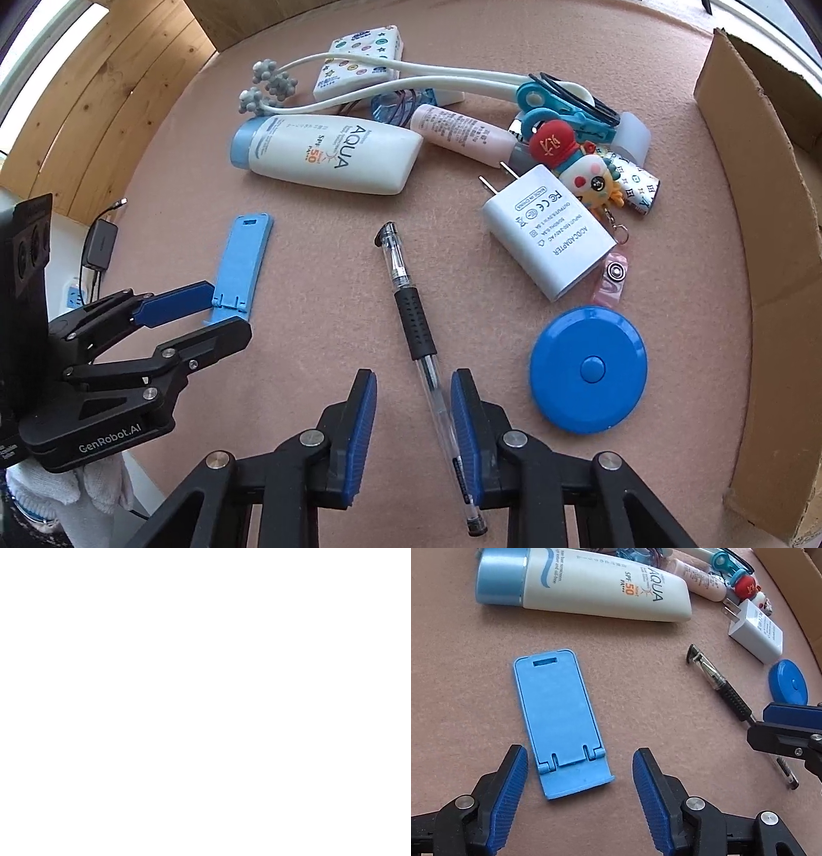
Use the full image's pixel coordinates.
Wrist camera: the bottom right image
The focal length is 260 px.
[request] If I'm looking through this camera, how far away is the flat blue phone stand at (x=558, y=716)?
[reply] 13 centimeters
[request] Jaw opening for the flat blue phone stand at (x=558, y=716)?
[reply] 4 centimeters
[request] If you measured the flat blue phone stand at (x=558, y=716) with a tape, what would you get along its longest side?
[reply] 8 centimeters
